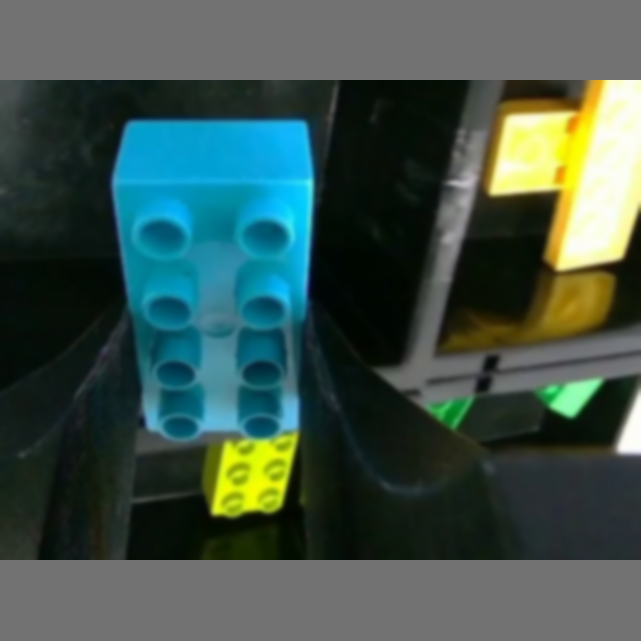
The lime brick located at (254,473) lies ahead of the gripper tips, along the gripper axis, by 23 millimeters.
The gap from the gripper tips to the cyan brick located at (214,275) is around 25 millimeters.
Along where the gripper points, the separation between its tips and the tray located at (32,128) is 86 millimeters.
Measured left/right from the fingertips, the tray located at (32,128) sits 64 millimeters left.
